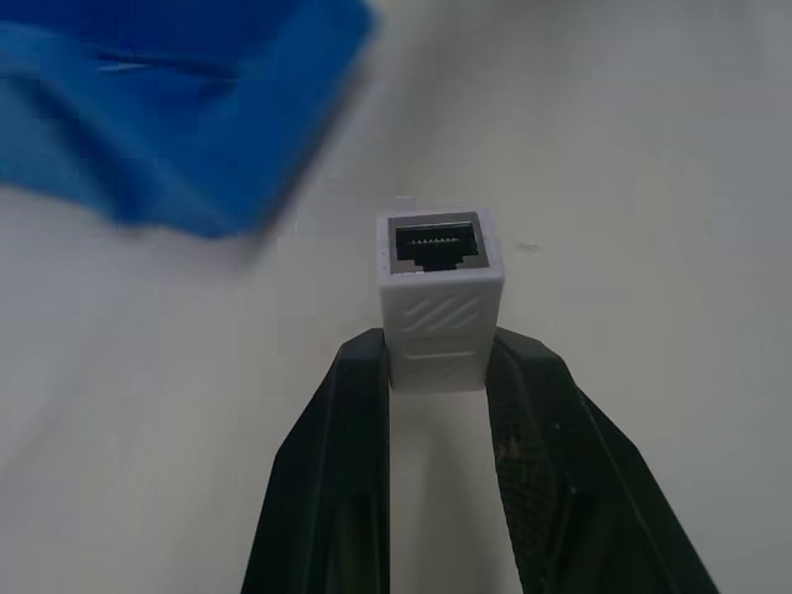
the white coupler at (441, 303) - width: 20 mm.
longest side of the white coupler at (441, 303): 36 mm.
